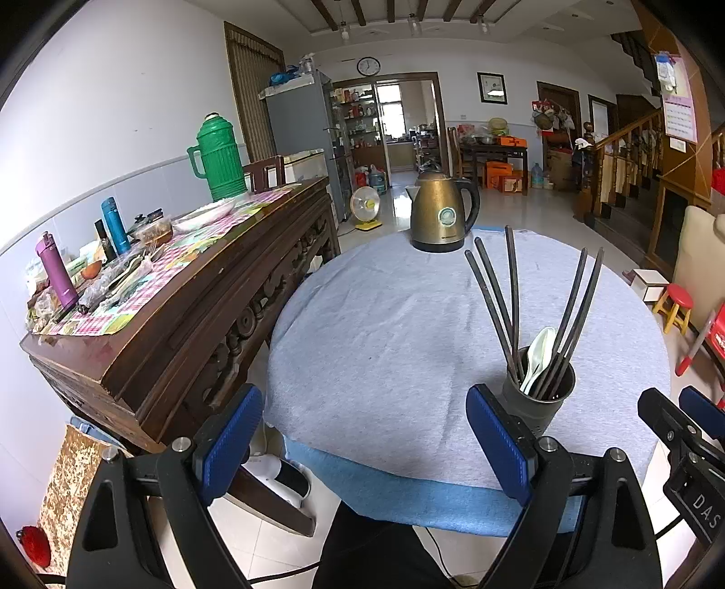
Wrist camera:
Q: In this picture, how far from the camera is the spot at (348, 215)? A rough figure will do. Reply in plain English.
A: Looking through the camera, the spot at (348, 215) is about 3.1 m away.
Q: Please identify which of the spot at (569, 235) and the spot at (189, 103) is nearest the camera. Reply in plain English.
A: Between the spot at (569, 235) and the spot at (189, 103), the lens is nearest to the spot at (189, 103).
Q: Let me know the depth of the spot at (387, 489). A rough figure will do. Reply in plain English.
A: From the lens, the spot at (387, 489) is about 0.3 m away.
